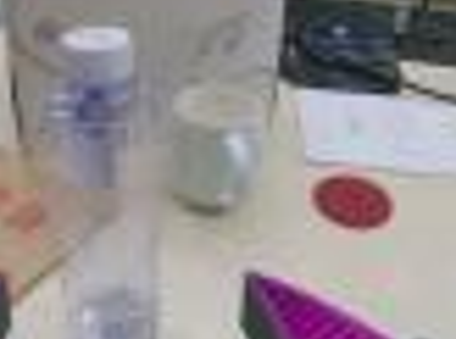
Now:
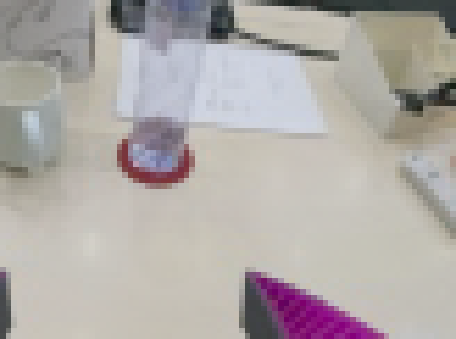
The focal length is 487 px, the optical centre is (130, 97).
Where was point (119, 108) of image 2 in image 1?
[308, 153]
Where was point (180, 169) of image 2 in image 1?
[379, 212]
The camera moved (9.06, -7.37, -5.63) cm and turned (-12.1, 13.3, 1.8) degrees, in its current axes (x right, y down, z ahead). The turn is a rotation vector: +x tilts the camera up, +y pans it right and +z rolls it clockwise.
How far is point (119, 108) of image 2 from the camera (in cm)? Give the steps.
In image 1: (308, 153)
Lens distortion: too large to triangulate
Depth ~ 64.1 cm
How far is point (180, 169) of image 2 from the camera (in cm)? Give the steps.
In image 1: (379, 212)
Lens distortion: too large to triangulate
Depth ~ 56.6 cm
